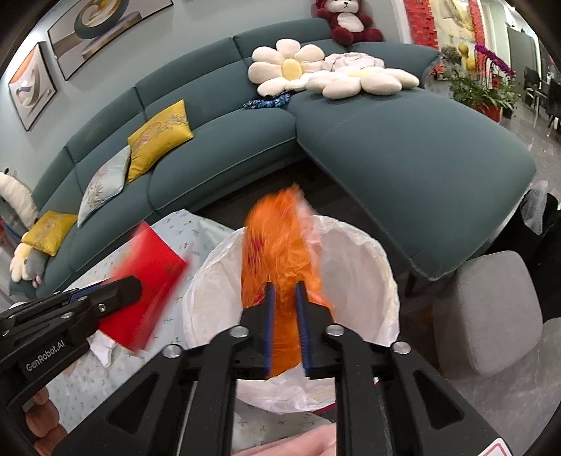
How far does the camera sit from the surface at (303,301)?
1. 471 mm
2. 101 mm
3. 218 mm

2

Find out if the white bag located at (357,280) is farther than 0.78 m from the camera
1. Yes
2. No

2

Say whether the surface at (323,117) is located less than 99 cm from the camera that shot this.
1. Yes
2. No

1

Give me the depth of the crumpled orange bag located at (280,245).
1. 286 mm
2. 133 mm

2

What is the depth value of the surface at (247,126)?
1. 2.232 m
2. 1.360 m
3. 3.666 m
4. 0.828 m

4

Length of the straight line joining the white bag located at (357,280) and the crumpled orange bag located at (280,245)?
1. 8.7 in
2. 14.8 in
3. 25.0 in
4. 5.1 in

1

